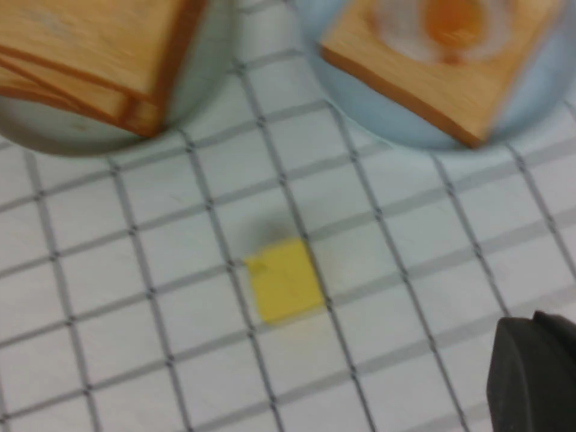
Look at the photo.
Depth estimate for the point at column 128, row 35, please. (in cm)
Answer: 33.1 centimetres
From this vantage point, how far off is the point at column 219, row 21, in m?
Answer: 0.372 metres
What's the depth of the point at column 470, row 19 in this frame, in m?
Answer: 0.334 metres
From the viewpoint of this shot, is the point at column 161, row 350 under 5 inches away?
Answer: no
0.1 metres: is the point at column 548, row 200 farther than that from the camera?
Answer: yes
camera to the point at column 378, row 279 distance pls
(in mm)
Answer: 321 millimetres
